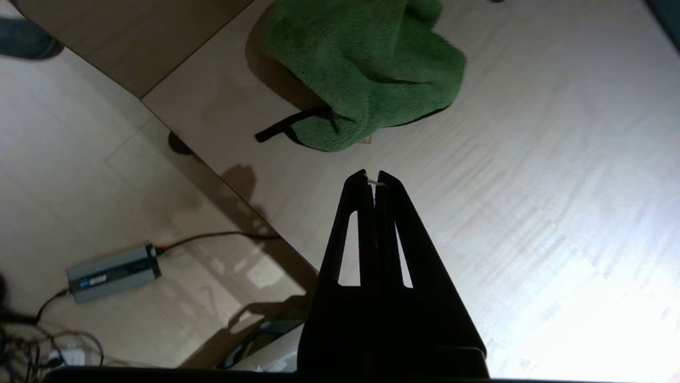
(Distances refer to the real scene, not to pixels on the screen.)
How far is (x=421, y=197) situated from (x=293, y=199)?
12.3 centimetres

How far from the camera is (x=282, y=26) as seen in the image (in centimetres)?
25.2

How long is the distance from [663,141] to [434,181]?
0.960 ft

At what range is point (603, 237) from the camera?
1.228 ft

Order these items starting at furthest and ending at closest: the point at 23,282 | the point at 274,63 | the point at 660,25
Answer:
the point at 23,282
the point at 660,25
the point at 274,63

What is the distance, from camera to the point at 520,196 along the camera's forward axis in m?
0.355

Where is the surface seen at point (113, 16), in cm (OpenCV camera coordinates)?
(-13.7, -10.8, 20.6)

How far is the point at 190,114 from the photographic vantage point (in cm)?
29.6

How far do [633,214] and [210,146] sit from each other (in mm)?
455

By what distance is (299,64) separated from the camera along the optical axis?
0.841 feet

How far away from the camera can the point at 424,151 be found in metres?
0.336

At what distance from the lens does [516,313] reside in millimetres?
350

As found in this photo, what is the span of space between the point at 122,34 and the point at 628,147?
1.634 ft

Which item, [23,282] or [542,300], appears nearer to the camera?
[542,300]

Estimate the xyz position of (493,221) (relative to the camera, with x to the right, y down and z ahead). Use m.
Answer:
(0.154, 0.025, 0.348)

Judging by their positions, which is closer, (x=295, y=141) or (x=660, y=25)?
(x=295, y=141)

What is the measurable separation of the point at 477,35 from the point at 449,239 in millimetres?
211

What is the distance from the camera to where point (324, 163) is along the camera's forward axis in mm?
317

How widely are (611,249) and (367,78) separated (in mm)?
329

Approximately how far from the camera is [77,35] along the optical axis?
0.195 metres

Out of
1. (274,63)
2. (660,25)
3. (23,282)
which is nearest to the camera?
(274,63)

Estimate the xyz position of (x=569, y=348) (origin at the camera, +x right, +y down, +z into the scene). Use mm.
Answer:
(243, 162, 361)

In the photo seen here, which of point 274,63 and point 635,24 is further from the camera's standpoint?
point 635,24
